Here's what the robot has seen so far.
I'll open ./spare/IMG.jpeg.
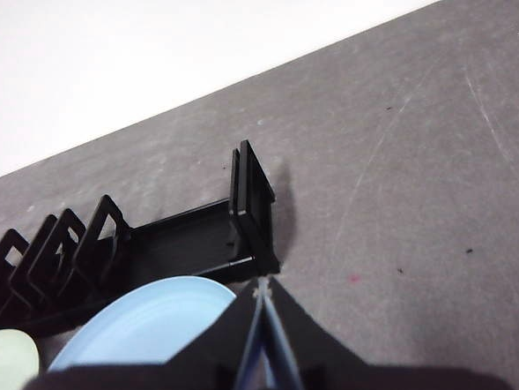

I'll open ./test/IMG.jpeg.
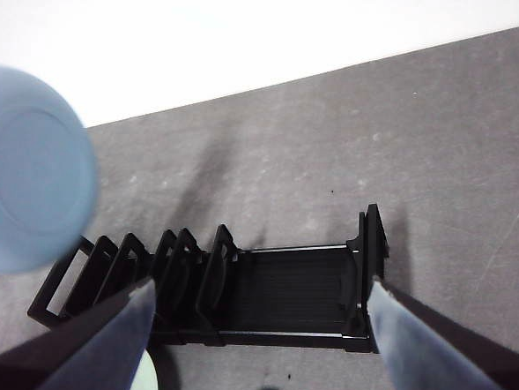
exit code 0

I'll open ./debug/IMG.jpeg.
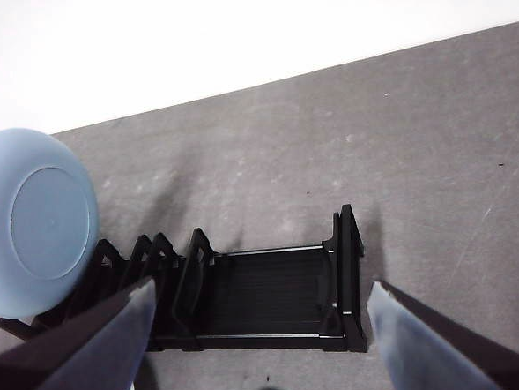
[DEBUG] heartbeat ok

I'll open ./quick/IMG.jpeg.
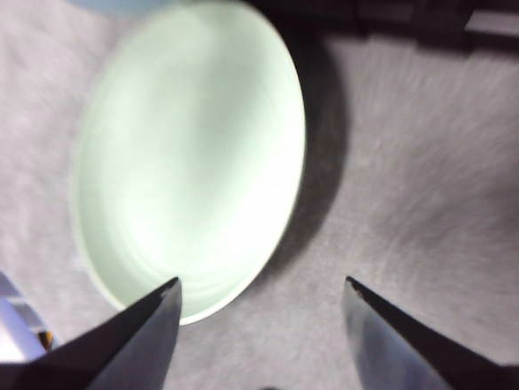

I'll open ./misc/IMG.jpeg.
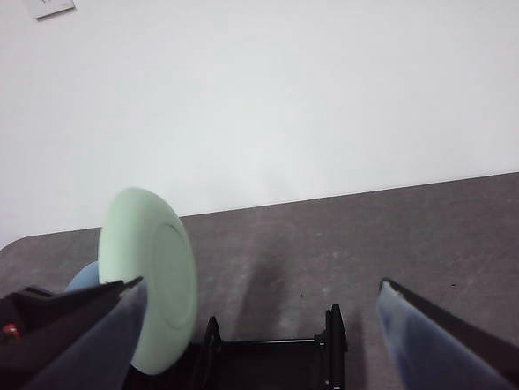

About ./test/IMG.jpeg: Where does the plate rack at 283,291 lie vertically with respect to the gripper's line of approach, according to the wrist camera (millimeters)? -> 174 mm down.
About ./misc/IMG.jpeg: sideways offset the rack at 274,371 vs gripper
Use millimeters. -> 15 mm right.
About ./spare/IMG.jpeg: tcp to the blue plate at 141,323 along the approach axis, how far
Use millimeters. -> 199 mm.
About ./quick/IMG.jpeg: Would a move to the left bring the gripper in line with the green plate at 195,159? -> Yep.
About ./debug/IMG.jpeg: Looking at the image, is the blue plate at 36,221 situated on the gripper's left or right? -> Left.
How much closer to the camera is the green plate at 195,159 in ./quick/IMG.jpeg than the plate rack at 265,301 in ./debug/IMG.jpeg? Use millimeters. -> 170 mm.
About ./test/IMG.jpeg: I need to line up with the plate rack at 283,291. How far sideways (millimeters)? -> 23 mm right.
